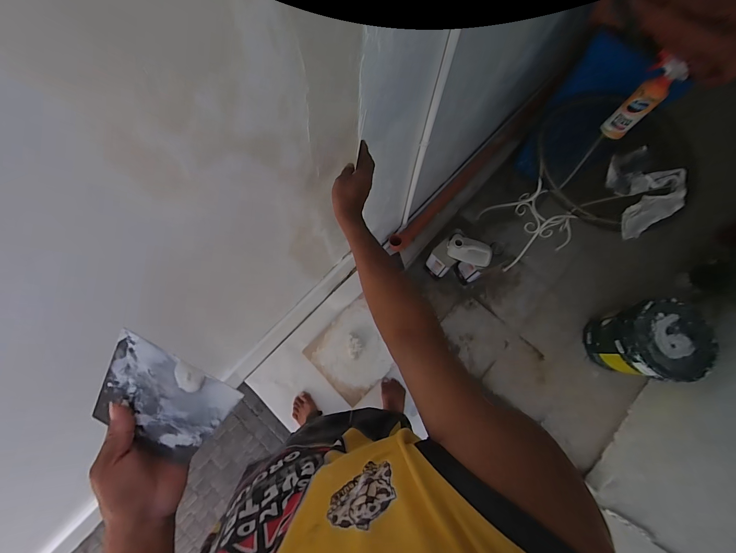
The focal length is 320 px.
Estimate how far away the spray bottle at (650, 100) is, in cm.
92.8
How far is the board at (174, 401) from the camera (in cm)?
35.2
